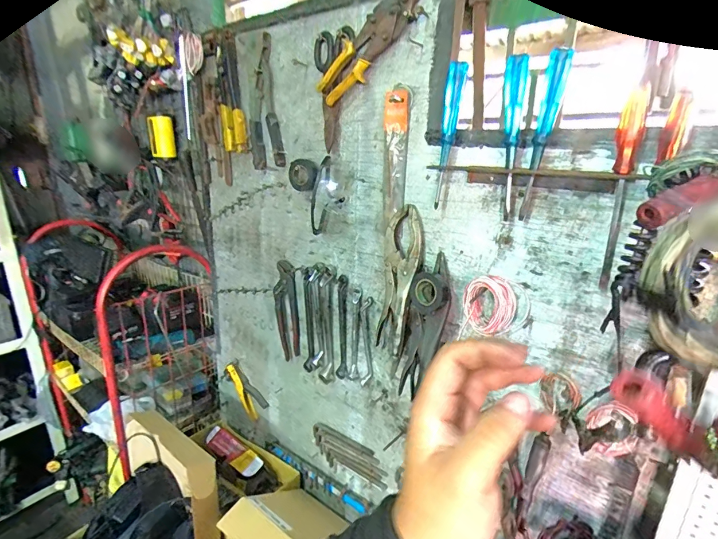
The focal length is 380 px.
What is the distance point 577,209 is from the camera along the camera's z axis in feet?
1.618

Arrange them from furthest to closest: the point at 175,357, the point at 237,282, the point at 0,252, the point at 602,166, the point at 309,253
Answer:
the point at 0,252 > the point at 175,357 > the point at 237,282 > the point at 309,253 > the point at 602,166

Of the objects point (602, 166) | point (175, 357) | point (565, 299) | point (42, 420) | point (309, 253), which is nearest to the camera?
point (602, 166)

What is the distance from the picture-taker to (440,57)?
1.821 ft

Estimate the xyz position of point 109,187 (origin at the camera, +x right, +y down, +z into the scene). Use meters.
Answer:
(-0.822, -0.269, 1.263)

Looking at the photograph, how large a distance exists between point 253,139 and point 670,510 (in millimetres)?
930

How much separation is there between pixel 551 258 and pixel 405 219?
23.0 centimetres

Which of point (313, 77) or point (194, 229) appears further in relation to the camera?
point (194, 229)

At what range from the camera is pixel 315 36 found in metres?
0.658

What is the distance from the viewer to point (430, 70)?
56.6 centimetres

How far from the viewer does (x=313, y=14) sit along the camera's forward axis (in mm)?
668

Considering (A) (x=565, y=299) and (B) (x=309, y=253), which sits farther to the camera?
(B) (x=309, y=253)

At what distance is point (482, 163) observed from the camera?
0.545 meters

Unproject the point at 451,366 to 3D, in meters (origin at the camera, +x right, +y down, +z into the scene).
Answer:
(0.053, 0.056, 0.221)

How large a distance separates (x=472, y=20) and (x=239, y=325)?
34.60 inches

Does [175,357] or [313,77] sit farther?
[175,357]

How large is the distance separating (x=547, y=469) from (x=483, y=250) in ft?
1.147

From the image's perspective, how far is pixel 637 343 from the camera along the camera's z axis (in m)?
0.486

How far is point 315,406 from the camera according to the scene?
0.922 metres

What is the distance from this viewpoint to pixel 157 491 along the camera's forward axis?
3.135ft

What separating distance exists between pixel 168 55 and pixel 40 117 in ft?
3.117

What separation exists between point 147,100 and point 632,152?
1.083m

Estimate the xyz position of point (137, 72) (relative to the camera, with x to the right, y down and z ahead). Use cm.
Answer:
(-57.8, -51.3, 99.8)
